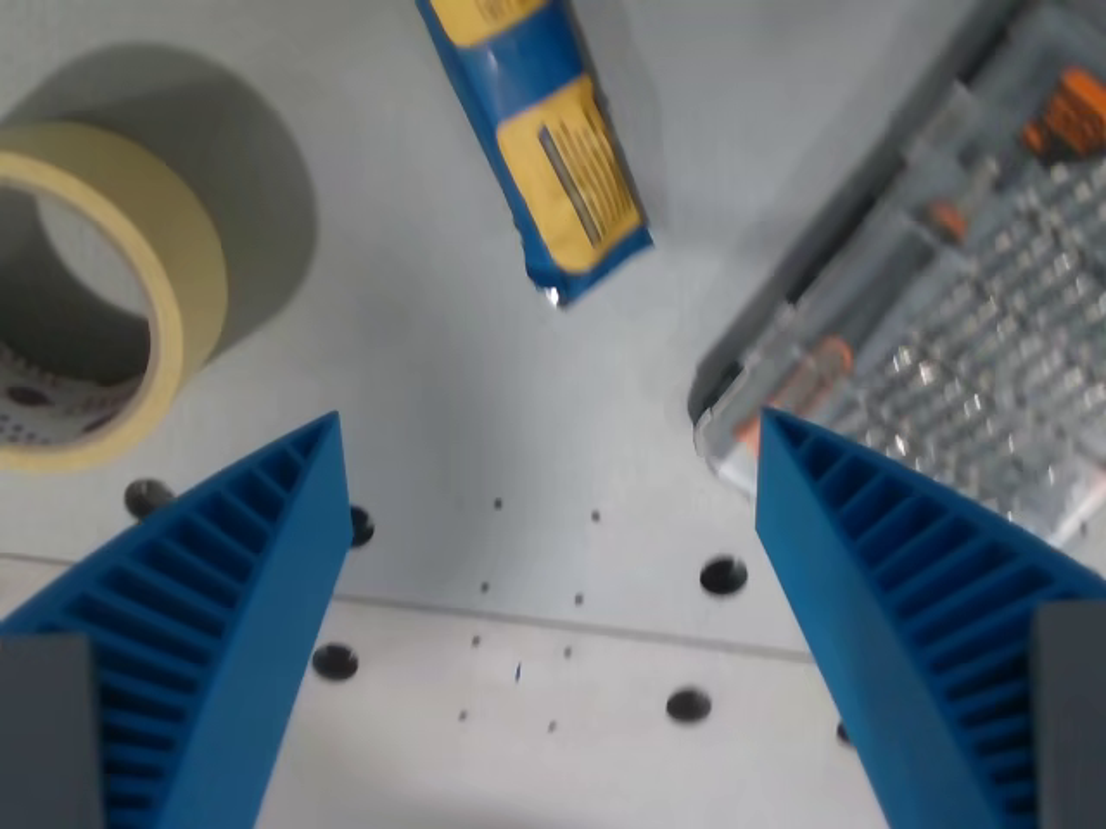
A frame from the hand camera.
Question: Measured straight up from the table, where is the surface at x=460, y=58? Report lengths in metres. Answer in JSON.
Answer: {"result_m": 0.025}

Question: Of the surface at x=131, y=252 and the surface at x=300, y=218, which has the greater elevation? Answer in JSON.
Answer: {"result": "surface at x=131, y=252"}

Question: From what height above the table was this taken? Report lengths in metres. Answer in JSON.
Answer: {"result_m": 0.332}

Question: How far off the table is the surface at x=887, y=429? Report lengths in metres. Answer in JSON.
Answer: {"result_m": 0.018}

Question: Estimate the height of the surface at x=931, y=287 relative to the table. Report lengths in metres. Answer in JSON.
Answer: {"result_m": 0.016}

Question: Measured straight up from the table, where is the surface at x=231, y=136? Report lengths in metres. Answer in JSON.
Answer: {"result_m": 0.000}

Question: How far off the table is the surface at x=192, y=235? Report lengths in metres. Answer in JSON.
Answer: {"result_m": 0.019}

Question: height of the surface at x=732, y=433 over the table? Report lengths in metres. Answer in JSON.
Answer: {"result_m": 0.015}

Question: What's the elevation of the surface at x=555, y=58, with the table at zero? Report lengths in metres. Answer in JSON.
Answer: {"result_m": 0.027}

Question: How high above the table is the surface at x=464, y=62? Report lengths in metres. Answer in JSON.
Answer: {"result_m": 0.026}

